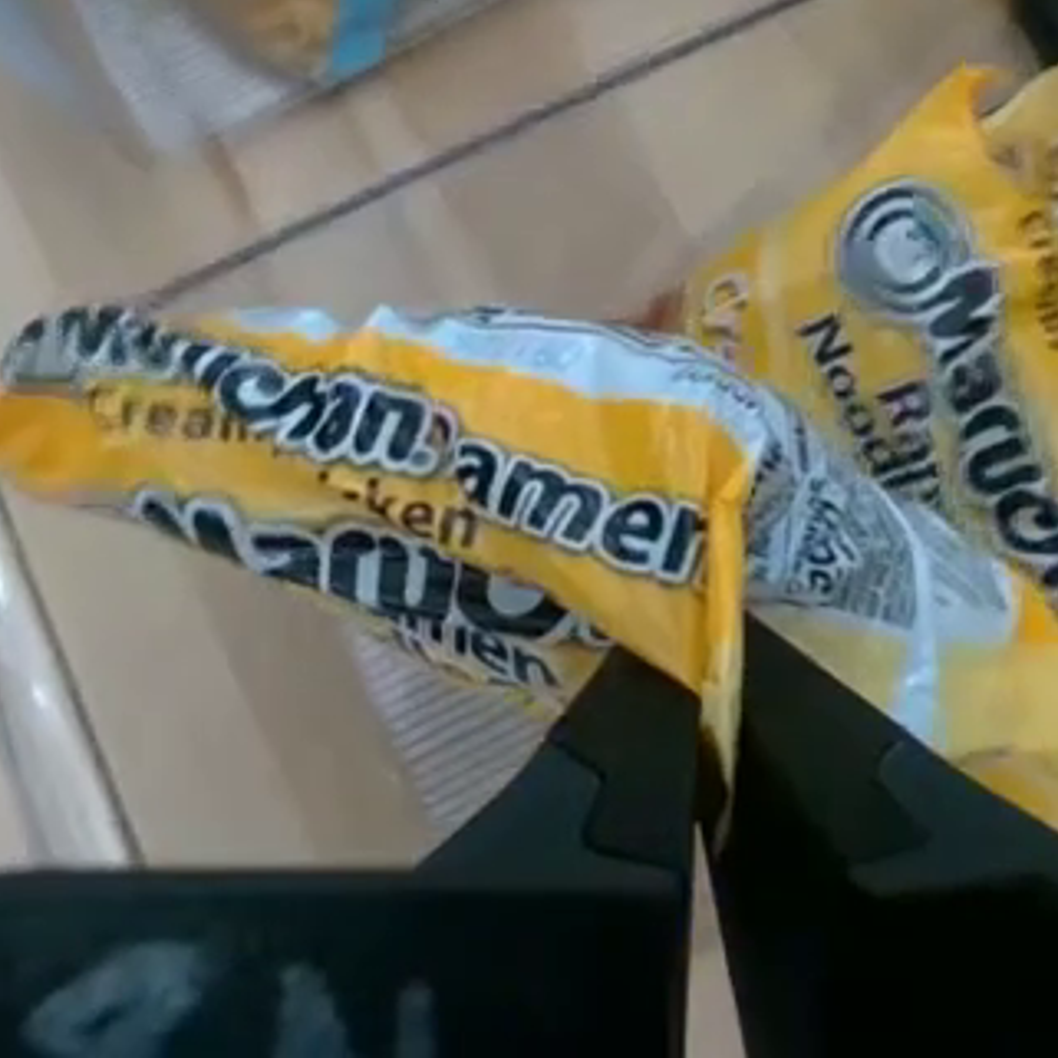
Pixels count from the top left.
What depth would a depth sensor at the camera report for the yellow Maruchan noodle packet located at 894,301? A rough figure will do. 17 cm.
Nearer to camera: the yellow-trimmed packet located at 512,479, or the round logo located at 901,232? The yellow-trimmed packet.
Before I do anything, I need to know how wide the round logo located at 901,232 is. A rough figure will do. 2 cm.
